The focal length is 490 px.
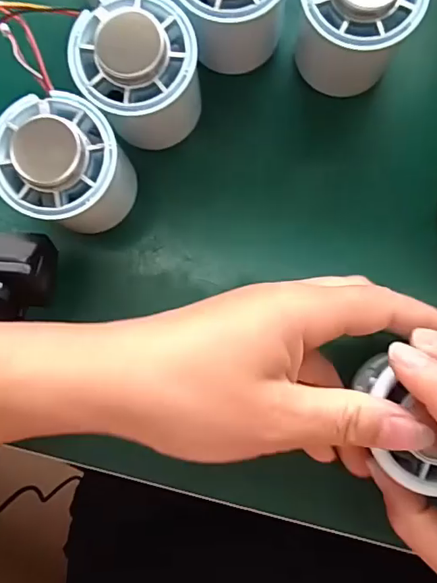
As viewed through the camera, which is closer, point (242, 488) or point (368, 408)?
point (368, 408)

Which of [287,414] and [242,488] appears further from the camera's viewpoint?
[242,488]

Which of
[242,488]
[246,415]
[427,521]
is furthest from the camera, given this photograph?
[242,488]

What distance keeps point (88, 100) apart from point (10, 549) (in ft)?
1.790

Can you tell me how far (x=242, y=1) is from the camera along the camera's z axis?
21.4 centimetres

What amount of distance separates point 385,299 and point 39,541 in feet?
1.796

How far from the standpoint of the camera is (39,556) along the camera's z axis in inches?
22.42

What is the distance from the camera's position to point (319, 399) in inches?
7.09

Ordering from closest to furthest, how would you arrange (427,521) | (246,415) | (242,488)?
(246,415) < (427,521) < (242,488)

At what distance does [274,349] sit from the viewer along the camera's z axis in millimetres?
177

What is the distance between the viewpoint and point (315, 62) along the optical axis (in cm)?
25.7

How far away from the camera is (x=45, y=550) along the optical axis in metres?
0.571

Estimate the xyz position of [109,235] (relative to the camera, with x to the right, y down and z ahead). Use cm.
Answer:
(-6.1, -3.2, 27.8)

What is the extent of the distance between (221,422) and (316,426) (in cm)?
3.5

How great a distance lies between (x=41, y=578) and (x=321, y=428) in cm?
53.8

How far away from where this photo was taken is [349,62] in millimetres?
254

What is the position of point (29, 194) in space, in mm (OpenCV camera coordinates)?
(-83, -43, 217)

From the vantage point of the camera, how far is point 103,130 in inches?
8.43

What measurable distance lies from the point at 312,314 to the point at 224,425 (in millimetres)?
53

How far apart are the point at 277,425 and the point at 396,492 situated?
75 mm

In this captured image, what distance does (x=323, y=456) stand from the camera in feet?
0.758

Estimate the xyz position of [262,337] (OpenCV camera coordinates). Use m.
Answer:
(0.016, 0.017, 0.175)

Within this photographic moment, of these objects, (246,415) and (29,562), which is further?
(29,562)
